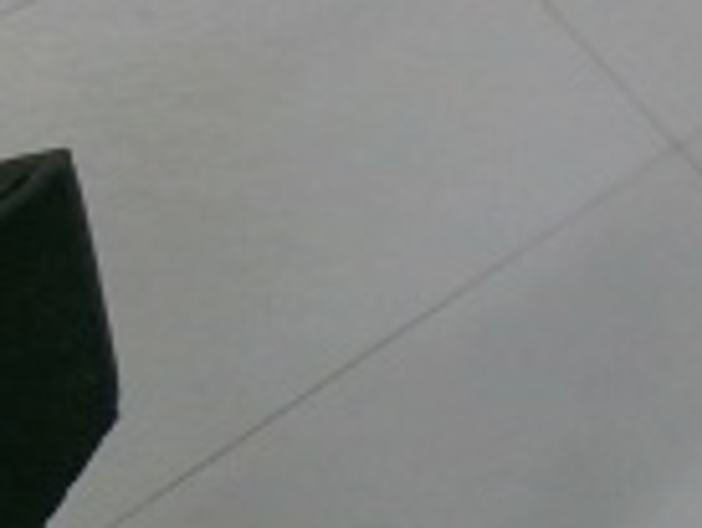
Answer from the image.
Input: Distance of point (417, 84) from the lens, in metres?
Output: 0.208
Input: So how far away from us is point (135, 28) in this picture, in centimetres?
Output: 21.6
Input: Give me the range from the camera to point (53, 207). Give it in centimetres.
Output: 8.8
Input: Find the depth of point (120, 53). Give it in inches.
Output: 8.4
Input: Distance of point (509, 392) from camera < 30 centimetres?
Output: Yes
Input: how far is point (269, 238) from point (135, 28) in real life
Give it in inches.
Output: 2.0
